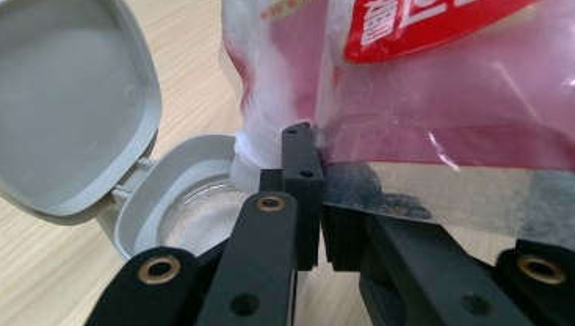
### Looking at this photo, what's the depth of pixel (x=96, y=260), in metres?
Maybe 0.232 metres.

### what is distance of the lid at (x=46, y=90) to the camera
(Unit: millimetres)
Its depth is about 114 millimetres.

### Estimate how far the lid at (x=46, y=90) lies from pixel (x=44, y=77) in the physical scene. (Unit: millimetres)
4 millimetres or so.

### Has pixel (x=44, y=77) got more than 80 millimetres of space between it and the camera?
Yes

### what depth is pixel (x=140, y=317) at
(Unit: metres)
Its depth is about 0.052 metres.

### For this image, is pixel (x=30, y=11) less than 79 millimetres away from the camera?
No

